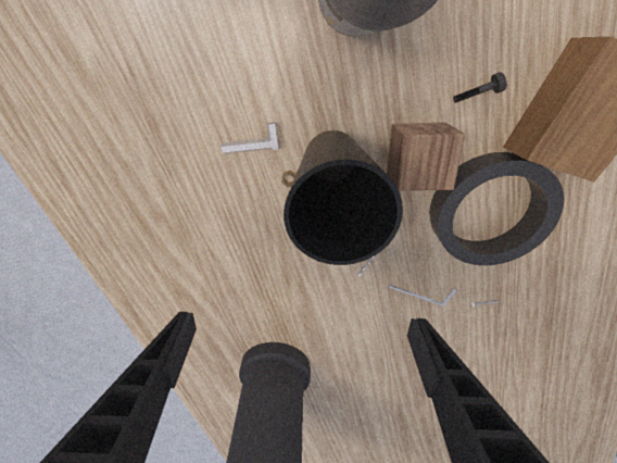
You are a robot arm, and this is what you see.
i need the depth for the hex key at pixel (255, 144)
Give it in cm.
27.1

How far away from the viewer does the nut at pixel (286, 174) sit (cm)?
28.7

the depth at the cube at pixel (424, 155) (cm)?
24.1

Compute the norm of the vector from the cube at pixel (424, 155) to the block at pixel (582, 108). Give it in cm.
10.9

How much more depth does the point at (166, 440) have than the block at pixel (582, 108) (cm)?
202.2

